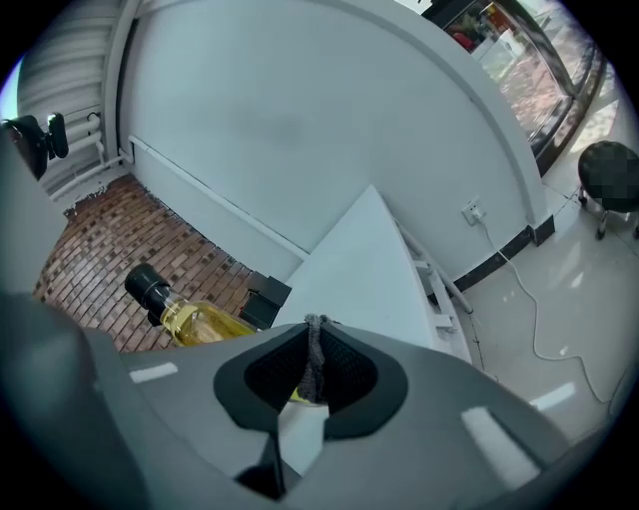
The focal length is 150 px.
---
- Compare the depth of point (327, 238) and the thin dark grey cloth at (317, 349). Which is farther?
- Point (327, 238), it's more distant.
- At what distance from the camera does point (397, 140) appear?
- Around 34.0 cm.
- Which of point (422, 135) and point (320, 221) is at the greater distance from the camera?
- Point (320, 221) is the farther one.
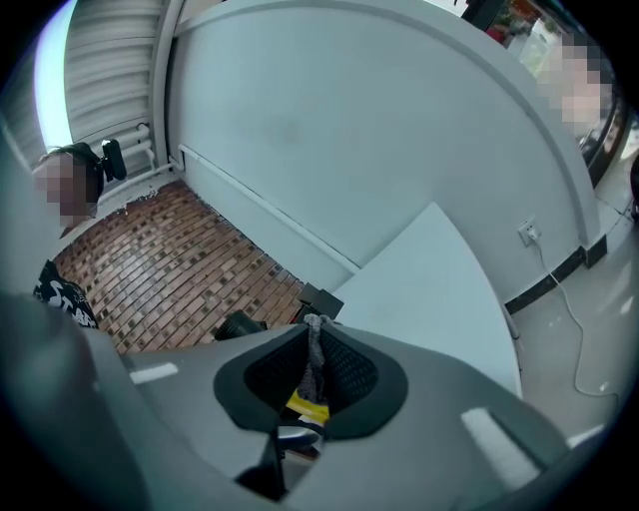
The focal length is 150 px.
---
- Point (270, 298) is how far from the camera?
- Depth: 82.8 cm.
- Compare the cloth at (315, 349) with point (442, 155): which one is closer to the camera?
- The cloth at (315, 349) sits closer.
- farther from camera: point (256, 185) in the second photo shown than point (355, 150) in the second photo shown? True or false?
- true
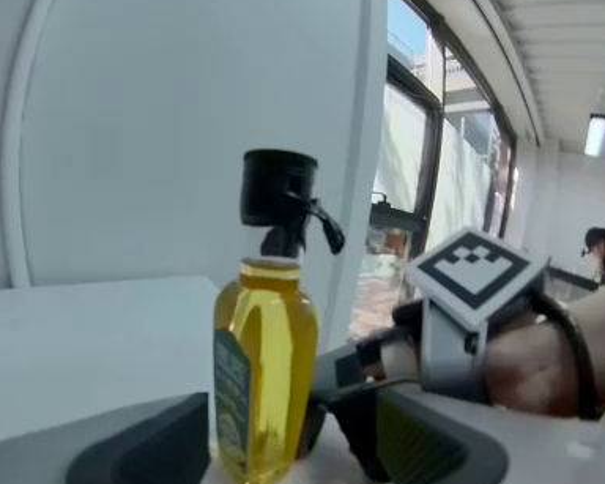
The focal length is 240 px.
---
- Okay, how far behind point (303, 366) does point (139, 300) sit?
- About 25.4 cm further away.
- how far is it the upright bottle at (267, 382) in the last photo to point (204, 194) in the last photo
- Approximately 50.0 cm.
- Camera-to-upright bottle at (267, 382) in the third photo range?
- Approximately 9.5 cm.
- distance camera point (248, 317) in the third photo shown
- Approximately 9.4 cm.
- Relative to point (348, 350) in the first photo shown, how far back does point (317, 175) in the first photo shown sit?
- by 39.8 cm
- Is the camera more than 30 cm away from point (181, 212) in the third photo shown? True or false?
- true
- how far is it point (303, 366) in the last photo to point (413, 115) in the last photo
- Straight line: 157.9 cm.
